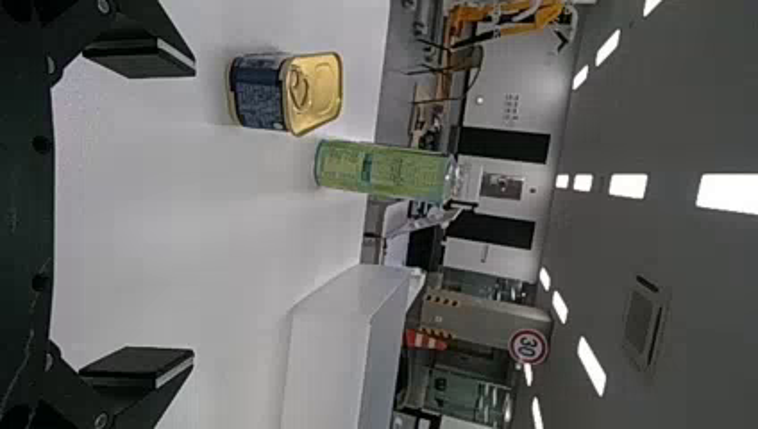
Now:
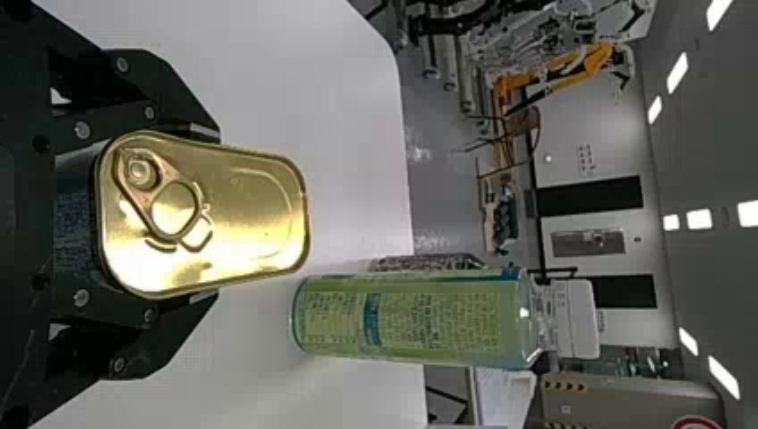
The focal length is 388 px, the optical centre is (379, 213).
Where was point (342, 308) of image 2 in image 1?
[349, 158]
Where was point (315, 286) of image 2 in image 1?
[332, 144]
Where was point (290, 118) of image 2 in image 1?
[330, 32]
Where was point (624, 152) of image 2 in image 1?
[544, 110]
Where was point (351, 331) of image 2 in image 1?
[353, 172]
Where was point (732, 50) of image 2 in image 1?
[652, 41]
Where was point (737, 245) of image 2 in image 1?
[604, 209]
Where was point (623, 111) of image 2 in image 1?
[553, 72]
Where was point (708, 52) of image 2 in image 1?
[635, 36]
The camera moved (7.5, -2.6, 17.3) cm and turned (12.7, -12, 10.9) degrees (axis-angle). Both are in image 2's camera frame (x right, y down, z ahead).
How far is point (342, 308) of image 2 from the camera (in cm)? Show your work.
Same point in image 1: (349, 158)
Lens distortion: small
Corrected for the turn = (349, 158) rotated by (-12.7, 12, -10.9) degrees = (429, 243)
Shift in x = 429 - 342 = 87 px
Pixels from centre = 429 - 379 = 50 px
Depth = (focal length · move right - pixels from centre · move ahead) / shift = (388 · 7.5 - 50 · 17.3) / 87 = (2910 - 865) / 87 = 2045 / 87 = 23.5 cm
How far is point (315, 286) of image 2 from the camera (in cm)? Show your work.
Same point in image 1: (332, 144)
Lens distortion: small
Corrected for the turn = (332, 144) rotated by (-12.7, 12, -10.9) degrees = (410, 233)
Shift in x = 410 - 315 = 95 px
Pixels from centre = 410 - 379 = 31 px
Depth = (focal length · move right - pixels from centre · move ahead) / shift = (388 · 7.5 - 31 · 17.3) / 95 = (2910 - 536.3) / 95 = 2373.7 / 95 = 25.0 cm
